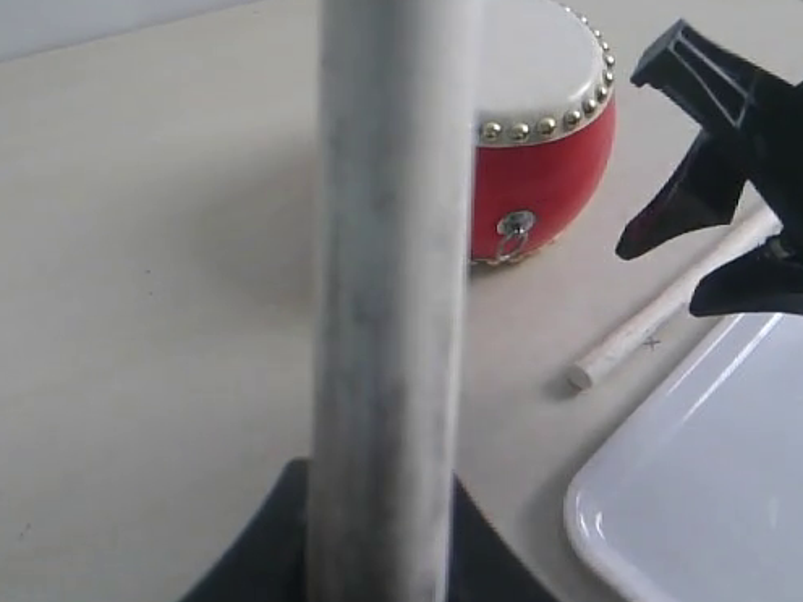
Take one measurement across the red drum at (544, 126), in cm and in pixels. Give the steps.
Physical span ≈ 12.5 cm
Endpoints: (539, 246), (551, 0)
Span in pixels = √((551 − 539)² + (246 − 0)²) = 246 px
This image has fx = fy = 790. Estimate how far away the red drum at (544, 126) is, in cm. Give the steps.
Distance from the camera = focal length × physical span / span in pixels = 790 × 12.5 / 246 = 40.1 cm
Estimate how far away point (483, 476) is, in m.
0.374
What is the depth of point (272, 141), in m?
0.515
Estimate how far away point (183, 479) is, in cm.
37.6
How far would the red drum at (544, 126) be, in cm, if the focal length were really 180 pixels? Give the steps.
Distance from the camera = focal length × physical span / span in pixels = 180 × 12.5 / 246 = 9.1 cm
